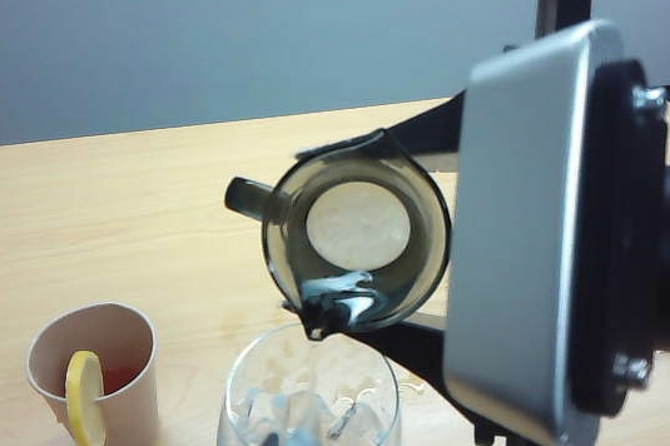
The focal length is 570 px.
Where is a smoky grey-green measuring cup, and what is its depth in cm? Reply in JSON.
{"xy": [361, 242], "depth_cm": 19.6}
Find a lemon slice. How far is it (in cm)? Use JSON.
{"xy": [84, 406], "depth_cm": 30.2}
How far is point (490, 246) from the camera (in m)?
0.10
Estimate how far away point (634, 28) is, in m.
2.36
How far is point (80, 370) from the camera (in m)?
0.31
